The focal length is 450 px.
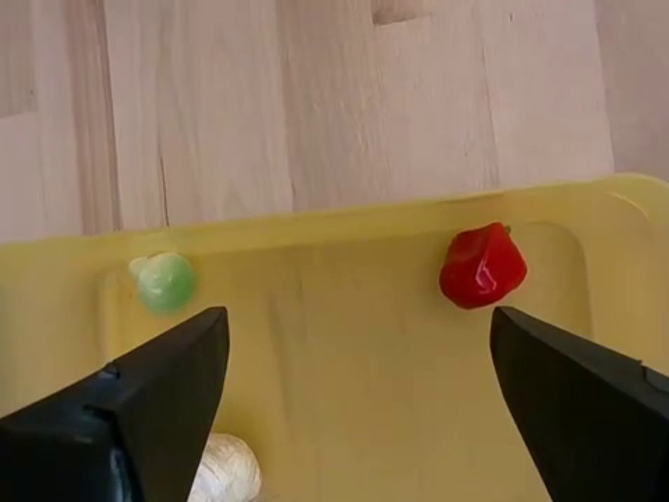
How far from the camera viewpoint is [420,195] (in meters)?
0.216

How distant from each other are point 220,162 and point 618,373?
205mm

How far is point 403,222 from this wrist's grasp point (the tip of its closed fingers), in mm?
115

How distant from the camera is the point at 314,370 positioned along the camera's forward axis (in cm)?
22.3

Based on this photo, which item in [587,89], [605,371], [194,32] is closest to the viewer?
[605,371]

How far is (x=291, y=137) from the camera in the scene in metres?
0.229

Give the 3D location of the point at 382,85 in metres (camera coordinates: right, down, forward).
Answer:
(0.023, -0.081, 0.220)

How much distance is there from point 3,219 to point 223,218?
0.141m

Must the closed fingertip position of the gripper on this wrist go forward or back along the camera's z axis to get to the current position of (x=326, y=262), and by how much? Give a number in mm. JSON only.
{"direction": "forward", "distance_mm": 114}

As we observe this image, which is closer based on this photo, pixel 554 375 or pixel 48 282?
pixel 554 375

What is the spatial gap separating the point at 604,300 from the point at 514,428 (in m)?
0.070

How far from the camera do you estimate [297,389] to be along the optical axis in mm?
224

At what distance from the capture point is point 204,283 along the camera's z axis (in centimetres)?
23.4

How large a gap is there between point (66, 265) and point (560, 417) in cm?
22.1

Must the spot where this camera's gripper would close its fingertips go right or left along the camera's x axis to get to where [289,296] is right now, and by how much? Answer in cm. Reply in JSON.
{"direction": "left", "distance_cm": 3.1}

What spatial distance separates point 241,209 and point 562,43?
0.170 m

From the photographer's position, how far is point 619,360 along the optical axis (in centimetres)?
7.8

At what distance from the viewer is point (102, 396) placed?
0.061m

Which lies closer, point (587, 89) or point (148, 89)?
point (587, 89)

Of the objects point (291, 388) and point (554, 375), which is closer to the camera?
point (554, 375)

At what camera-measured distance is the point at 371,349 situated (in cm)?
21.8

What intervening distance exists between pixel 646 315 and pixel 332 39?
0.635 feet

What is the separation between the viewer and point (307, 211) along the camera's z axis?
0.742 ft

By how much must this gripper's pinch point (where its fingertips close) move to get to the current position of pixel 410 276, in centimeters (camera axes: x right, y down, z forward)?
(2.8, -0.6, 10.6)

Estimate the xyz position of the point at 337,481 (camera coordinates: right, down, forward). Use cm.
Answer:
(0.2, 11.3, 22.0)

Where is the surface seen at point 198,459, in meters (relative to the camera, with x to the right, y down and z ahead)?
(-0.026, 0.040, 0.085)

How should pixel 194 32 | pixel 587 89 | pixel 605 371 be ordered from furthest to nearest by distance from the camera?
pixel 194 32, pixel 587 89, pixel 605 371
